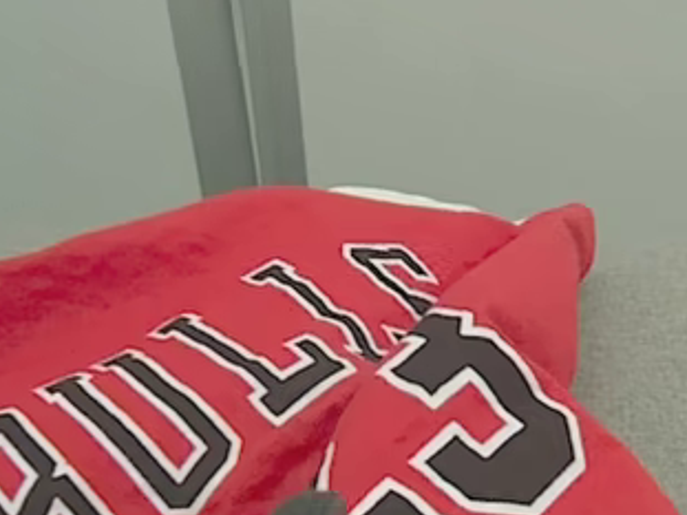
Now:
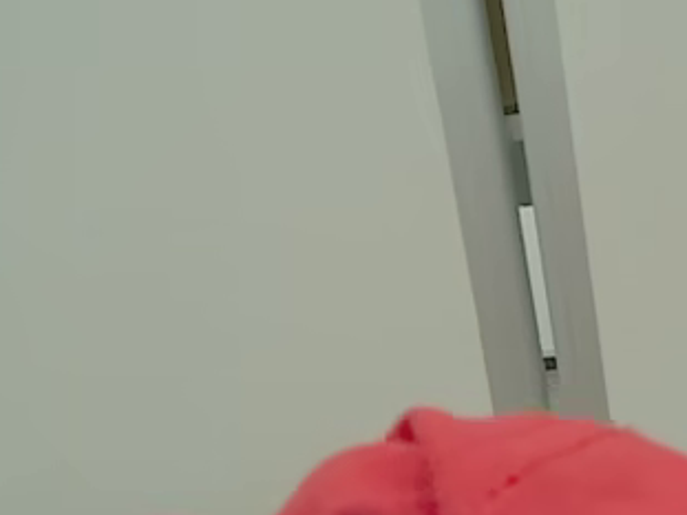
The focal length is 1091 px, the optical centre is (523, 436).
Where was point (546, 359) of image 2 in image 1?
out of view
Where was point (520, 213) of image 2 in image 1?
out of view
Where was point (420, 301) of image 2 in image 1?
out of view
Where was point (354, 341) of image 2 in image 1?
out of view
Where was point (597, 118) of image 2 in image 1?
out of view
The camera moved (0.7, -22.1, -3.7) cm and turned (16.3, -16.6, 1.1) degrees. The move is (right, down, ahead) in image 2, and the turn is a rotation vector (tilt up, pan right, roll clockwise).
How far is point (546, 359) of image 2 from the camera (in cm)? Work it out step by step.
Same point in image 1: out of view, so can't triangulate
Estimated depth ≈ 71.6 cm
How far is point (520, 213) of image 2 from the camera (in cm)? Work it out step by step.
Same point in image 1: out of view, so can't triangulate
Estimated depth ≈ 69.4 cm
